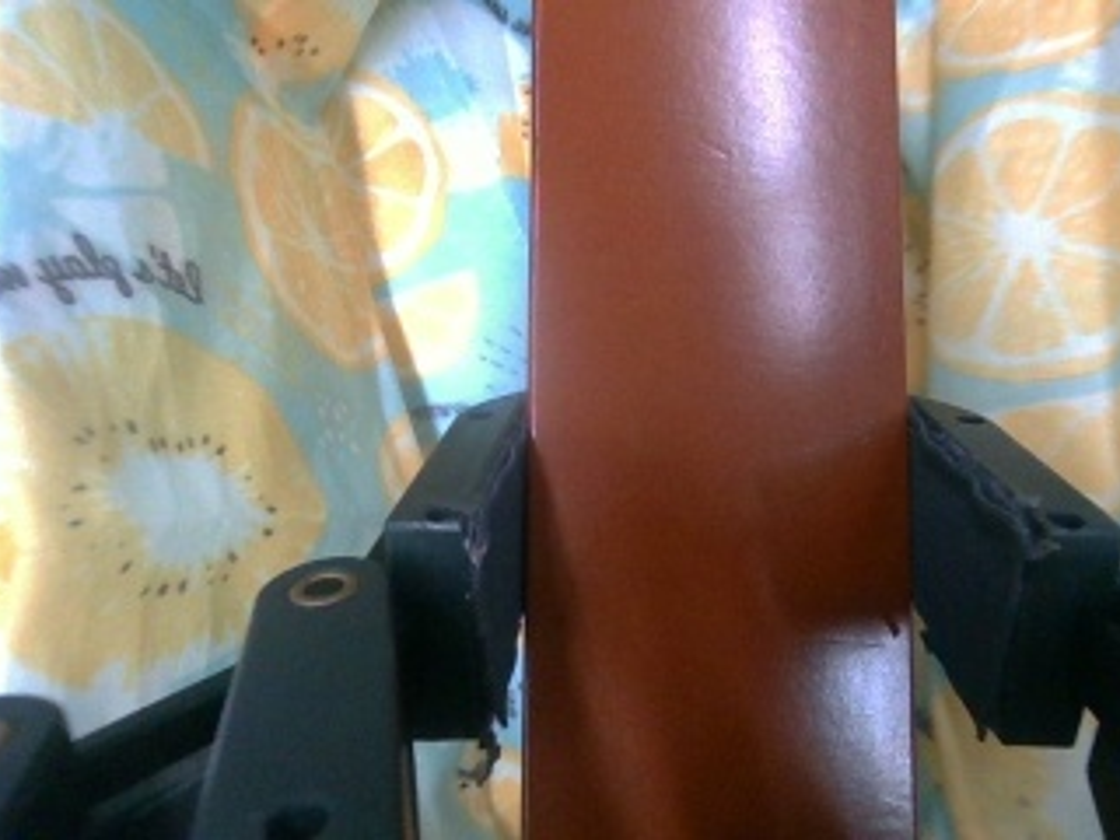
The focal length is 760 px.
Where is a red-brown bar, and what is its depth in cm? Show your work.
Pixel: (719, 561)
Endpoints: (533, 420), (904, 420)
Span in pixels = 904 - 533 = 371 px
True span ≈ 4.1 cm
Distance from the camera = focal length * true span / span in pixels = 760 * 4.1 / 371 = 8.4 cm
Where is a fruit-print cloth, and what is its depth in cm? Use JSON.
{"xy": [215, 176], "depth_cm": 11.5}
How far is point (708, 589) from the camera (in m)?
0.082
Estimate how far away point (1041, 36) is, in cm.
13.2
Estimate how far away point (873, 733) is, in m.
0.081
